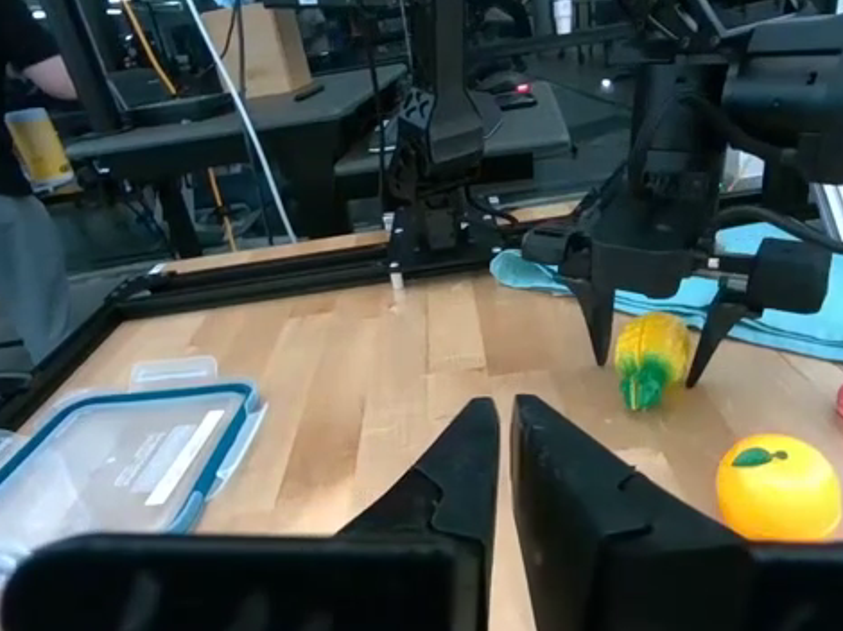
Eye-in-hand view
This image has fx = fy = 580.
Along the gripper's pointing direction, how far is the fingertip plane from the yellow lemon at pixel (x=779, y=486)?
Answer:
11.8 centimetres more.
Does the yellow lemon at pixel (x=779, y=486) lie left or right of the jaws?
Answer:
Right for the yellow lemon at pixel (x=779, y=486).
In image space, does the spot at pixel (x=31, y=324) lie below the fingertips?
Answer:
No.
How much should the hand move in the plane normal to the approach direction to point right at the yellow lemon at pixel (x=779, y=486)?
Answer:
It's 13.4 centimetres right and 10.0 centimetres down.
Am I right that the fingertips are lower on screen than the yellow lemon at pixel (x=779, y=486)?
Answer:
No.
